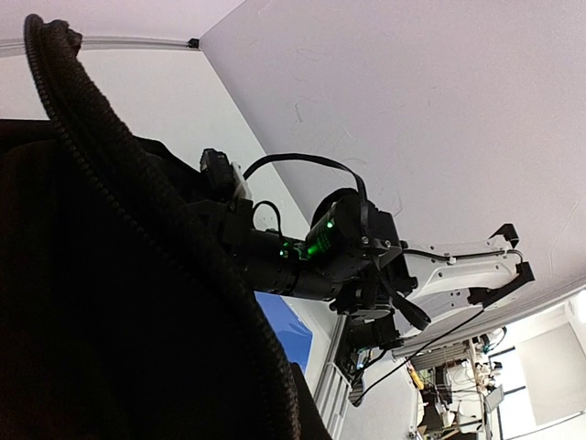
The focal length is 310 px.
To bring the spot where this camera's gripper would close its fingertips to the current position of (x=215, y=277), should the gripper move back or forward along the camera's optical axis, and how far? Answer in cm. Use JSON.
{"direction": "back", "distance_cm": 1.9}

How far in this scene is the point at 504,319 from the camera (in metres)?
0.693

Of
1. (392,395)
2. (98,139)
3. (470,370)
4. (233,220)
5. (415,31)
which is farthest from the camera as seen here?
(470,370)

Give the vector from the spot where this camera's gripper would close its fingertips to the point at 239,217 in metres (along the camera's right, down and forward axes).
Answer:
(-0.037, -0.049, 0.156)

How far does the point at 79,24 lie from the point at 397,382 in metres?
1.163

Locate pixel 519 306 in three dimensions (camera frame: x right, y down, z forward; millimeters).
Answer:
(660, 259, 680)

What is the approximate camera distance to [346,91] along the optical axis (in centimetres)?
64.0

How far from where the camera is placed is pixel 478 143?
1.913 ft

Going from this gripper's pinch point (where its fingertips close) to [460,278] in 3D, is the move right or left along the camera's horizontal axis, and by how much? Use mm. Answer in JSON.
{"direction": "right", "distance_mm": 226}

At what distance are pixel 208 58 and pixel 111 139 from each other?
75.0 cm

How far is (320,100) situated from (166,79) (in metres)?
0.335

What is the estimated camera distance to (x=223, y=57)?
69.0cm

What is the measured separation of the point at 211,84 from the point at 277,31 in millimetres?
195

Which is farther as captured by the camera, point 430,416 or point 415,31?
point 430,416

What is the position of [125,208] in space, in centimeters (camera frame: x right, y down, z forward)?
(-4.1, -0.1, 7.3)

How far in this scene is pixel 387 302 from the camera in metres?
0.307

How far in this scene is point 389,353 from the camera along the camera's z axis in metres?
0.850

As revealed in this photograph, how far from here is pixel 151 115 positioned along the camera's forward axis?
17.80 inches

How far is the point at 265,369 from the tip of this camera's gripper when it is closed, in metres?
0.024

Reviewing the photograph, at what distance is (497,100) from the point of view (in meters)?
0.530

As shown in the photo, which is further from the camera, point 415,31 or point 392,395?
point 392,395

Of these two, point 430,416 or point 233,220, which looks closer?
point 233,220

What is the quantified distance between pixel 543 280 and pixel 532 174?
0.310 metres

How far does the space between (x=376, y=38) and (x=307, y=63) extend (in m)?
0.165

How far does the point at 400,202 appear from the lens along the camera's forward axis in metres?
0.697

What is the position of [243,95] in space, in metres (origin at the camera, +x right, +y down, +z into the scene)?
(-0.102, -0.286, 0.713)

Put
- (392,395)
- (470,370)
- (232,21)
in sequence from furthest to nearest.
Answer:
1. (470,370)
2. (392,395)
3. (232,21)
